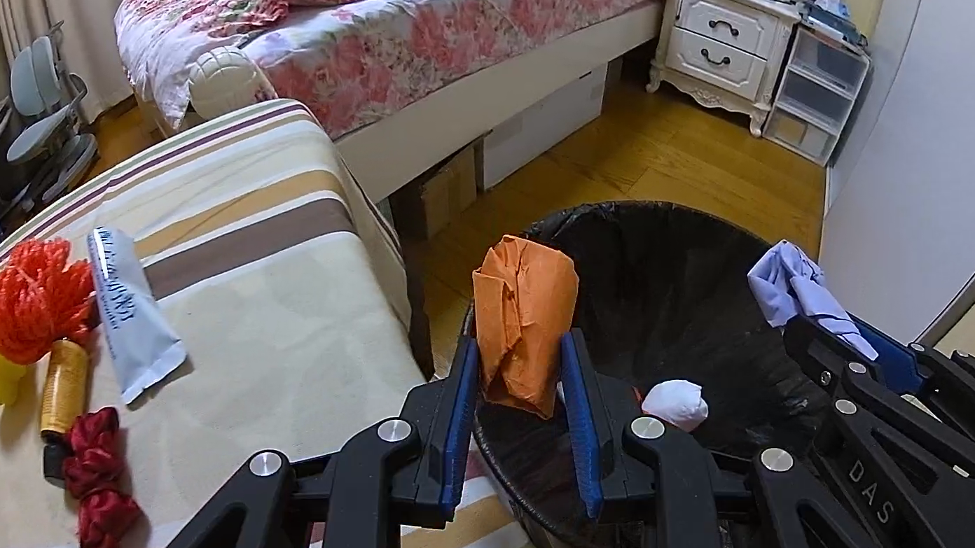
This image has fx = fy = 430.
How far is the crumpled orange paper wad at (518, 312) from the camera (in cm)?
13.0
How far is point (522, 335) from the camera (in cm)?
11.7
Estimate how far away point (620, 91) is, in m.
1.719
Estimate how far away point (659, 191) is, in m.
1.253
